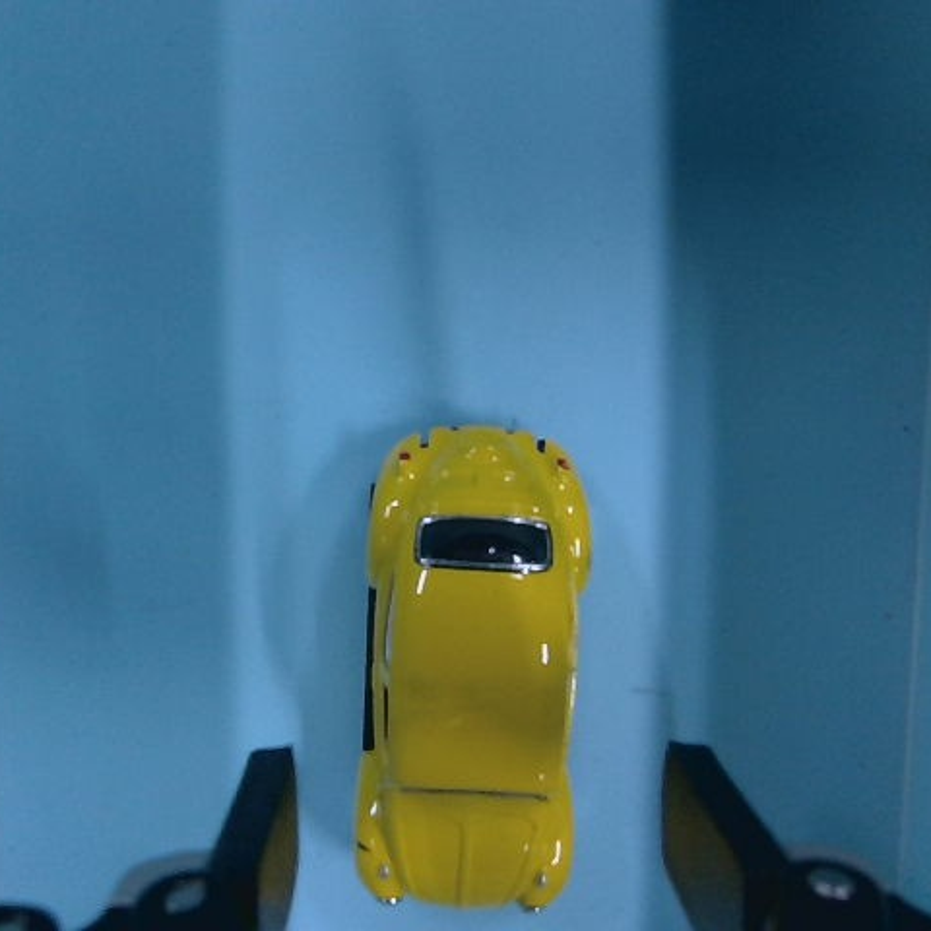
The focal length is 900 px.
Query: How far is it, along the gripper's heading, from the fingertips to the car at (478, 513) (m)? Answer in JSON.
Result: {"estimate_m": 0.019}
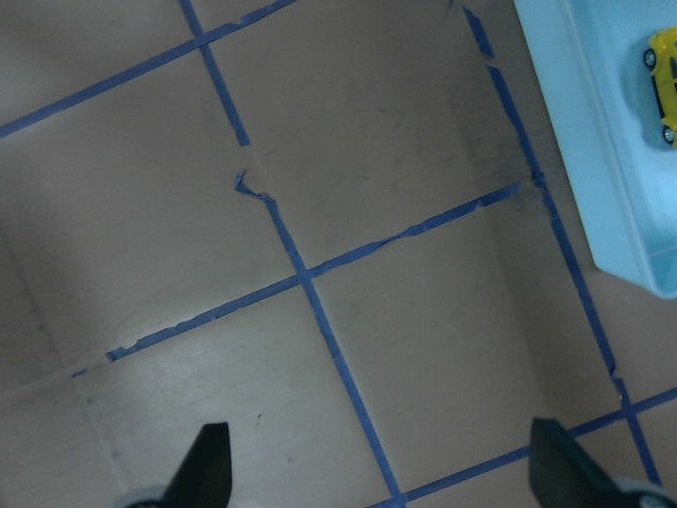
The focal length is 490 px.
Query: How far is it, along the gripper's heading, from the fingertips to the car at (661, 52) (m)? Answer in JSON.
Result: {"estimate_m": 0.275}
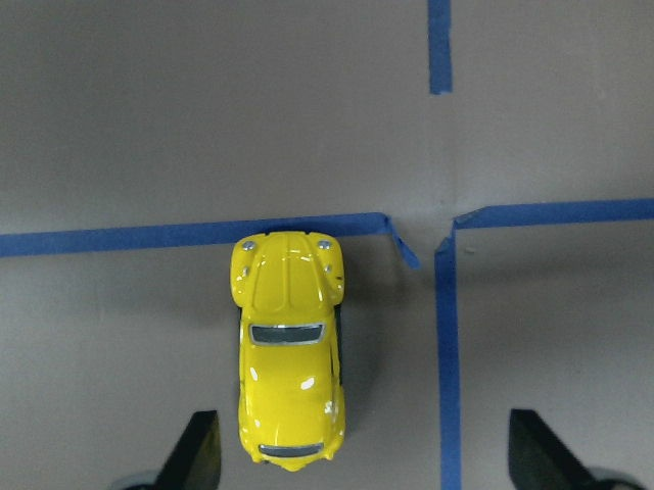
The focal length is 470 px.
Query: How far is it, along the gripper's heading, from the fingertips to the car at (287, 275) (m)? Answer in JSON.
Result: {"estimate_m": 0.041}
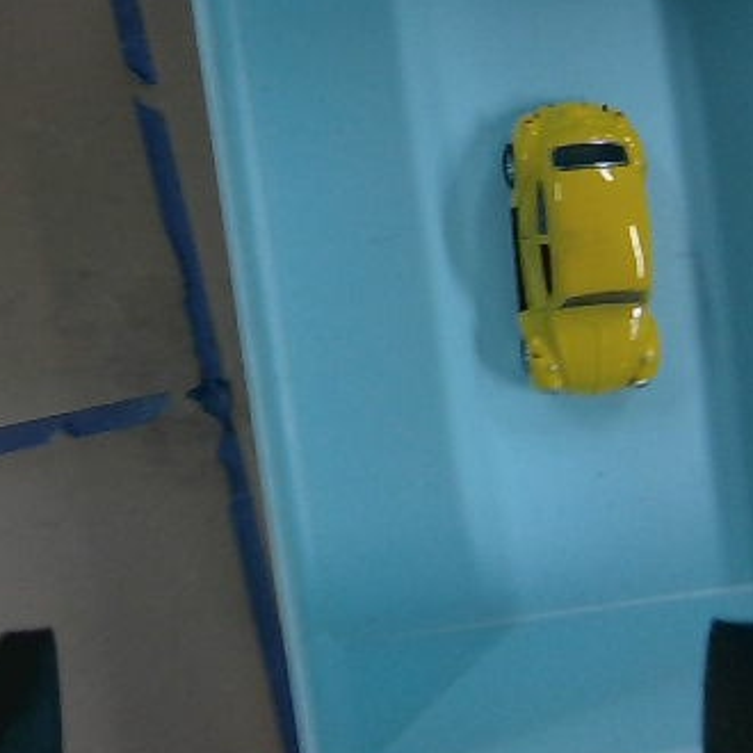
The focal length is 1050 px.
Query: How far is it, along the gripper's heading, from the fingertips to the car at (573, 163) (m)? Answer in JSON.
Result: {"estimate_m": 0.207}
